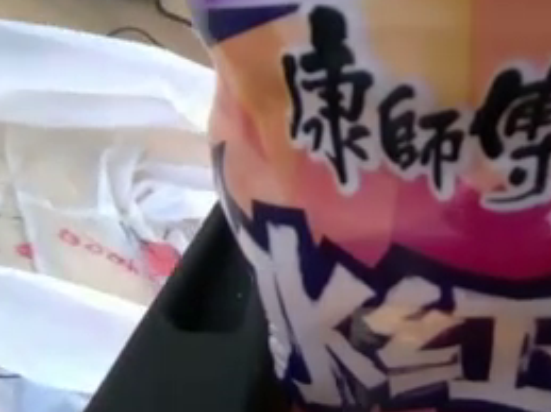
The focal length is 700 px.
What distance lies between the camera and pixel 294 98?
2.41 inches

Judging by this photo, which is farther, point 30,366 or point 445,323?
point 30,366

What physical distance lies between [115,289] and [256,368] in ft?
1.165

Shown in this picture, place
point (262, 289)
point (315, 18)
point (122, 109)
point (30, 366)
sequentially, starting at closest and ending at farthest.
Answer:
1. point (315, 18)
2. point (262, 289)
3. point (30, 366)
4. point (122, 109)

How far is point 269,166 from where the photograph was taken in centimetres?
6.7

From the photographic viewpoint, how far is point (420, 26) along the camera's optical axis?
5.3 cm

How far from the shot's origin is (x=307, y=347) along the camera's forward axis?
2.99 inches

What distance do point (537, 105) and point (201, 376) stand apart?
0.152 ft

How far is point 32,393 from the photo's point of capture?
0.313 m

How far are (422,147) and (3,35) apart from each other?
0.431 metres

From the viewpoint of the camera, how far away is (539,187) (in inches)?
2.26

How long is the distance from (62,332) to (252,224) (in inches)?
10.35

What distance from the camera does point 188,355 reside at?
0.267ft

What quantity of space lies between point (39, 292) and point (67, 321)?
17mm

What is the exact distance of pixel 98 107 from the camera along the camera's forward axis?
0.511m

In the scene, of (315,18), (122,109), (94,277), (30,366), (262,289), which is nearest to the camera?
(315,18)

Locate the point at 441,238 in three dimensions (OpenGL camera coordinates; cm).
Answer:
(1.5, -0.3, -6.2)

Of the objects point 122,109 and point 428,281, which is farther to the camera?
point 122,109

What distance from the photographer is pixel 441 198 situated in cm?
6.0

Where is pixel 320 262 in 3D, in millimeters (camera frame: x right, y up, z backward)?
(5, -6, -69)

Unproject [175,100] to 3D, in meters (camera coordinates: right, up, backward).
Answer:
(-0.068, 0.075, -0.511)

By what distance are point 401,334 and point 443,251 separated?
0.037ft

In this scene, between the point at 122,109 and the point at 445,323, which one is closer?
the point at 445,323
